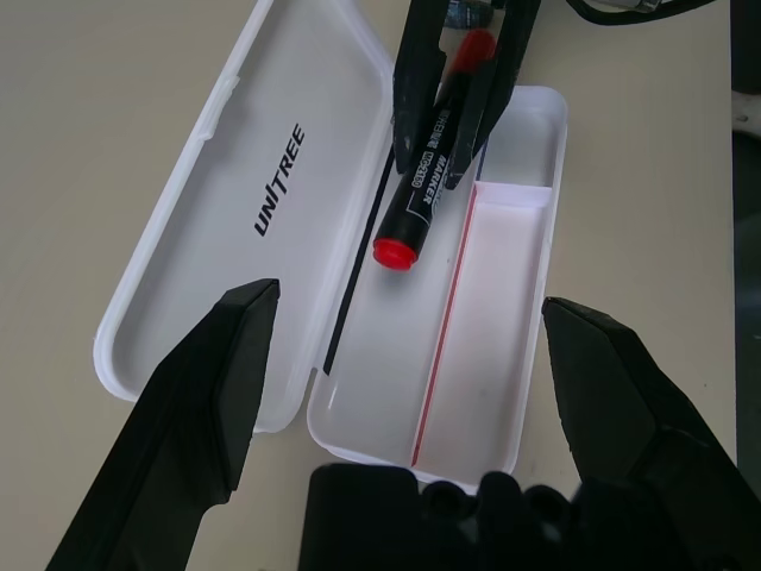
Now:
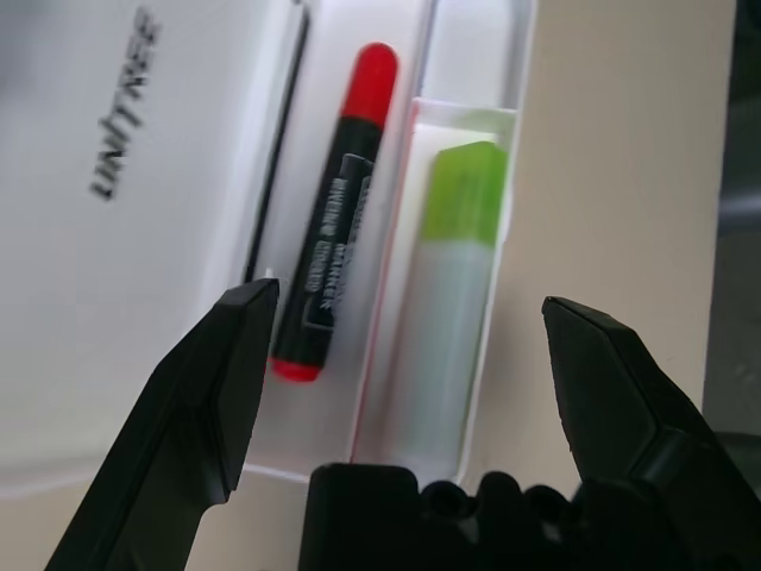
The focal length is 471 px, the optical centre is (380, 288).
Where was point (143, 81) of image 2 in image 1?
[291, 165]
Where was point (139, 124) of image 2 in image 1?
[286, 191]
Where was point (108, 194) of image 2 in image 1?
[263, 232]
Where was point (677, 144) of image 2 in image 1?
[688, 214]
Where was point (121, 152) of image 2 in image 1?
[274, 207]
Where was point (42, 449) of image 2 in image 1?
hidden
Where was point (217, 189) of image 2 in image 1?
[328, 241]
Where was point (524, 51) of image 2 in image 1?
[560, 150]
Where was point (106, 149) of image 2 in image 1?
[266, 203]
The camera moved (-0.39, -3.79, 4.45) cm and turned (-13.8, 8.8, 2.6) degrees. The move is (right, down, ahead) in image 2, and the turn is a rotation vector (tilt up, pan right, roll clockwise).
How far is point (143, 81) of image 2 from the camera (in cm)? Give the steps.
Same point in image 1: (291, 165)
Lens distortion: small
Without the rotation = (291, 165) rotated by (13.8, -8.8, -2.6) degrees = (190, 30)
Disparity in y = 30 - 81 = -51 px
Pixels from centre = 30 - 288 = -258 px
Depth = (focal length * move down - pixels from centre * move ahead) / disparity = (471 * (-3.79) - (-258) * 4.45) / (-51) = (-1785.09 - (-1148.1)) / (-51) = -636.99 / (-51) = 12.5 cm
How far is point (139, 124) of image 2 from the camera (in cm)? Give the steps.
Same point in image 1: (286, 191)
Lens distortion: small
Without the rotation = (286, 191) rotated by (13.8, -8.8, -2.6) degrees = (188, 63)
Disparity in y = 63 - 124 = -61 px
Pixels from centre = 63 - 288 = -225 px
Depth = (focal length * move down - pixels from centre * move ahead) / disparity = (471 * (-3.79) - (-225) * 4.45) / (-61) = (-1785.09 - (-1001.25)) / (-61) = -783.84 / (-61) = 12.8 cm
